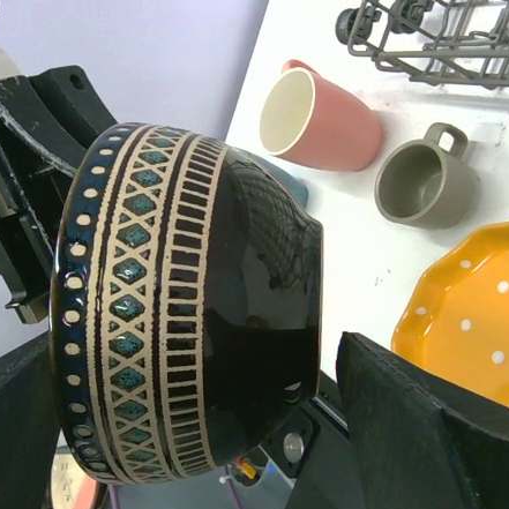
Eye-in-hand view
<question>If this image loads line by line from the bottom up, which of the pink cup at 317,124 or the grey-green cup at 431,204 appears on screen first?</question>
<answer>the grey-green cup</answer>
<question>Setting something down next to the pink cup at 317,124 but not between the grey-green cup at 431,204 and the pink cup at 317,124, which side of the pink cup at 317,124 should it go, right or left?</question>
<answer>left</answer>
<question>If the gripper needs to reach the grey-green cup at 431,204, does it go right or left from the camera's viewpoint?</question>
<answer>right</answer>
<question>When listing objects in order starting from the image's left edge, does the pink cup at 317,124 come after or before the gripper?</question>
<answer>after</answer>
